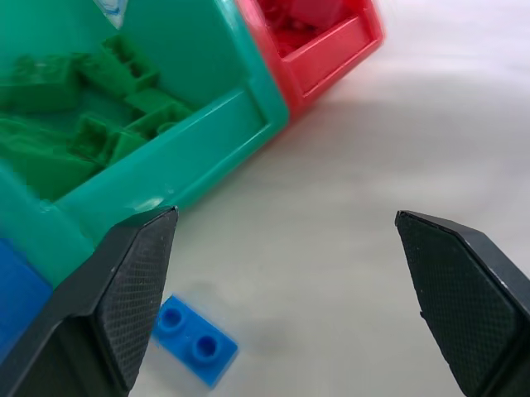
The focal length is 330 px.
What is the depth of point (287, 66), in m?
0.17
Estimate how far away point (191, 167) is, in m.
0.14
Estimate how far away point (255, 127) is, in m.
0.16
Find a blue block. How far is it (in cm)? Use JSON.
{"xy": [183, 332], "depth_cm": 11.9}
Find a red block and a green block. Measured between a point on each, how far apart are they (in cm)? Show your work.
Red block: at (308, 57), depth ≈ 18.5 cm
Green block: at (135, 72), depth ≈ 19.6 cm
Offset in the image plane ≈ 10.3 cm
Depth offset = 19.6 − 18.5 = 1.1 cm
Distance = √(offset in the image plane² + depth offset²) = √(10.3² + 1.1²) = 10.4 cm
